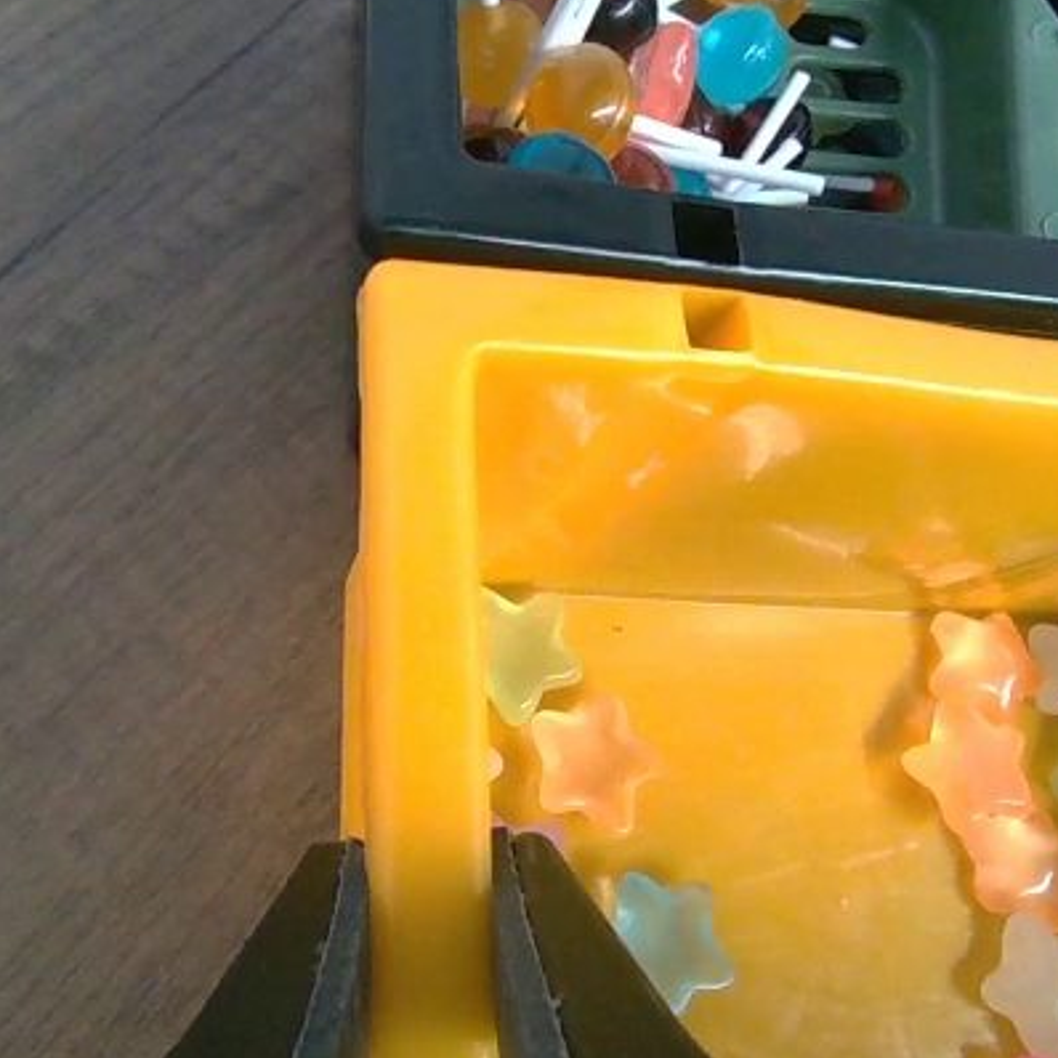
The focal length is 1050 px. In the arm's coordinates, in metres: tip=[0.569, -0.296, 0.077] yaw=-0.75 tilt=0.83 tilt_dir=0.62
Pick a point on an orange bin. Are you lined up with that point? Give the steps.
Orange bin: at (421, 564)
Where the gripper would land, going straight down: (432, 899)
Offset right in the image: about -0.004 m
Offset up in the image: about 0.028 m
Image right, in the arm's axes = (cos(yaw), sin(yaw)) = (cos(-0.75), sin(-0.75)) = (0.732, -0.682)
Image up, in the arm's axes = (-sin(yaw), cos(yaw)) = (0.682, 0.732)
Move = offset right * image right + offset up * image up = -0.004 * (0.732, -0.682) + 0.028 * (0.682, 0.732) = (0.016, 0.023) m
Goal = tip + move = (0.569, -0.296) + (0.016, 0.023) = (0.585, -0.273) m
Length of the move = sqrt(0.016^2 + 0.023^2) = 0.028 m
Lined up (within 0.02 m)? 0.028 >= 0.02, so no
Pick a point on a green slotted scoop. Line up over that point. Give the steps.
Green slotted scoop: at (947, 73)
Where the gripper would land, going straight down: (432, 899)
Offset right in the image: about 0.095 m
Offset up in the image: about 0.132 m
Image right, in the arm's axes = (cos(yaw), sin(yaw)) = (cos(-0.75), sin(-0.75)) = (0.732, -0.682)
Image up, in the arm's axes = (-sin(yaw), cos(yaw)) = (0.682, 0.732)
Move = offset right * image right + offset up * image up = 0.095 * (0.732, -0.682) + 0.132 * (0.682, 0.732) = (0.160, 0.032) m
Goal = tip + move = (0.569, -0.296) + (0.160, 0.032) = (0.729, -0.264) m
Length of the move = sqrt(0.160^2 + 0.032^2) = 0.163 m
Lined up before moving (within 0.02 m)? 0.163 >= 0.02, so no
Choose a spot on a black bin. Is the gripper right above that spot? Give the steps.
Black bin: at (761, 253)
Where the gripper would land, going straight down: (432, 899)
Offset right in the image: about 0.031 m
Offset up in the image: about 0.062 m
Image right, in the arm's axes = (cos(yaw), sin(yaw)) = (cos(-0.75), sin(-0.75)) = (0.732, -0.682)
Image up, in the arm's axes = (-sin(yaw), cos(yaw)) = (0.682, 0.732)
Move = offset right * image right + offset up * image up = 0.031 * (0.732, -0.682) + 0.062 * (0.682, 0.732) = (0.065, 0.024) m
Goal = tip + move = (0.569, -0.296) + (0.065, 0.024) = (0.634, -0.272) m
Length of the move = sqrt(0.065^2 + 0.024^2) = 0.069 m
Lined up (within 0.02 m)? 0.069 >= 0.02, so no
